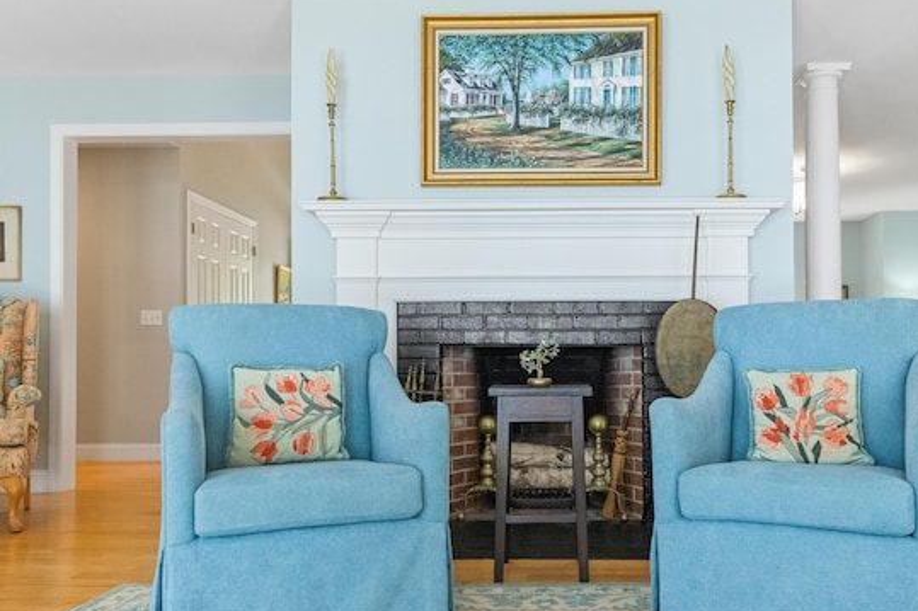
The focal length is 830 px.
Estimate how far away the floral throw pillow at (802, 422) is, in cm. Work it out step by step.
Opposite edges: (749, 416), (862, 416)
Actual size ≈ 32.8 cm
Size in pixels = 862 - 749 = 113 px
Distance = focal length · actual size / size in pixels = 830 · 32.8 / 113 = 240.9 cm
